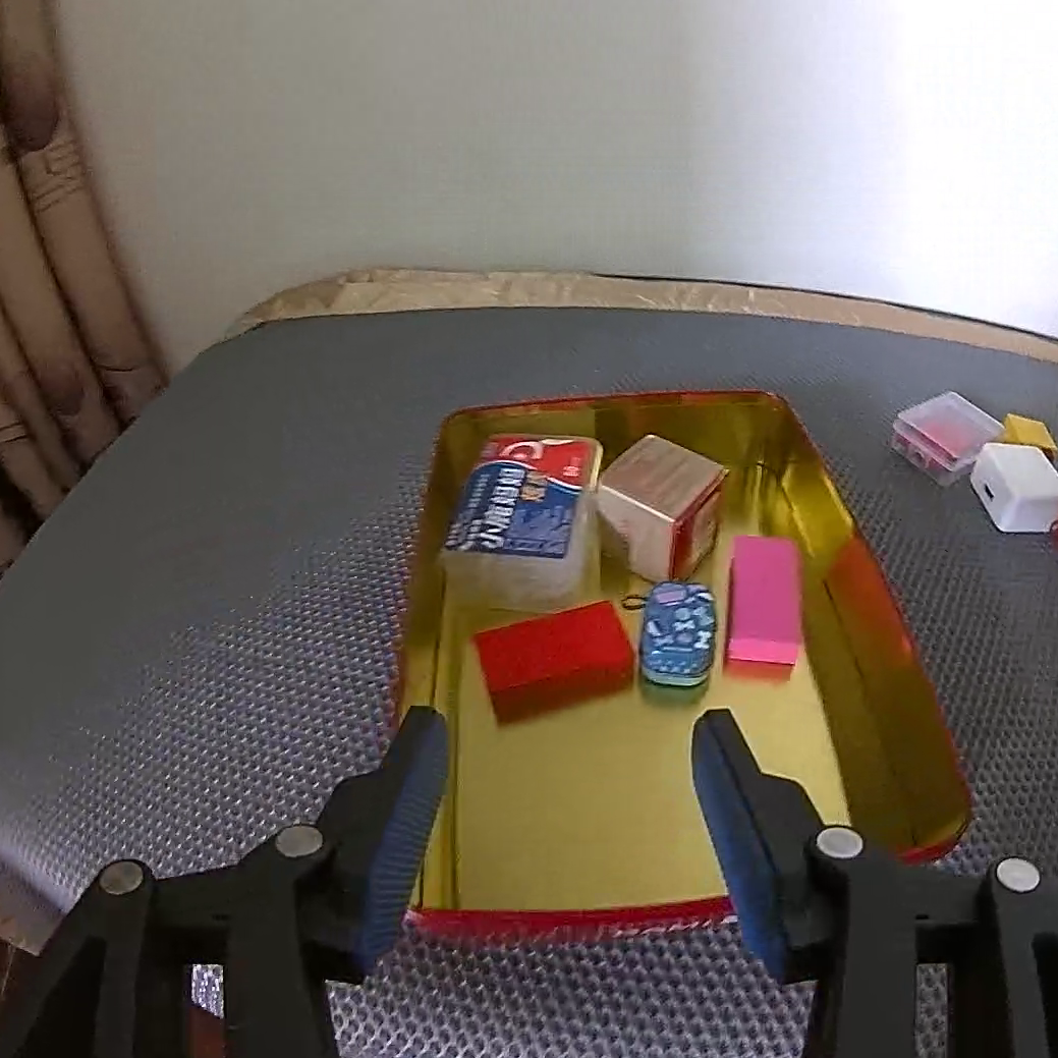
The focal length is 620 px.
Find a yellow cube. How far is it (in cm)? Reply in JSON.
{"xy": [1028, 432], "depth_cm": 30.7}
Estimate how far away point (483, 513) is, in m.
0.262
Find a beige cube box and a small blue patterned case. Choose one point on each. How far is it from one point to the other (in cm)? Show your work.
Beige cube box: pixel (660, 503), depth ≈ 24.7 cm
Small blue patterned case: pixel (677, 633), depth ≈ 23.1 cm
Offset in the image plane ≈ 5.0 cm
Depth offset = 24.7 - 23.1 = 1.6 cm
Total distance = sqrt(offset in the image plane^2 + depth offset^2) = sqrt(5.0^2 + 1.6^2) = 5.2 cm
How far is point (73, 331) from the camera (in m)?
0.548
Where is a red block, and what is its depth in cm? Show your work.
Position in the image: (552, 659)
Edge pixels: (484, 677), (629, 640)
Size in pixels = sqrt((629 - 484)^2 + (677 - 640)^2) = 150 px
Physical size ≈ 5.7 cm
Distance from the camera = focal length * physical size / size in pixels = 620 * 5.7 / 150 = 23.6 cm
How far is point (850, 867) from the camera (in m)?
0.069
